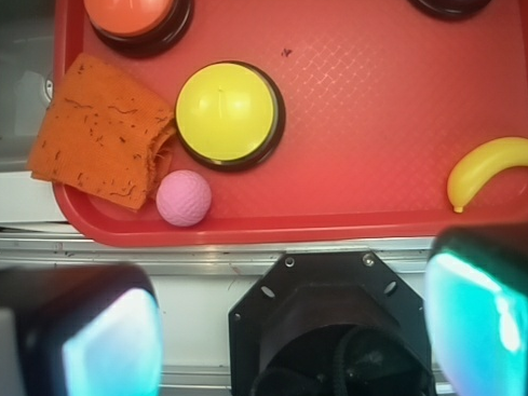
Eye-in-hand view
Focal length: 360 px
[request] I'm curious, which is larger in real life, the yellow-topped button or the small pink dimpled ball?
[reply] yellow-topped button
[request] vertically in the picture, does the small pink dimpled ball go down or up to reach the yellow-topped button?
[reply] up
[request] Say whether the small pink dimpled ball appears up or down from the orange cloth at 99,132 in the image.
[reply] down
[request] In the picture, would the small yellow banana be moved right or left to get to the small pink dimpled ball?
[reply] left
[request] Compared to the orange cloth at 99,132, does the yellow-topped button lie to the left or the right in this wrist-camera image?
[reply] right
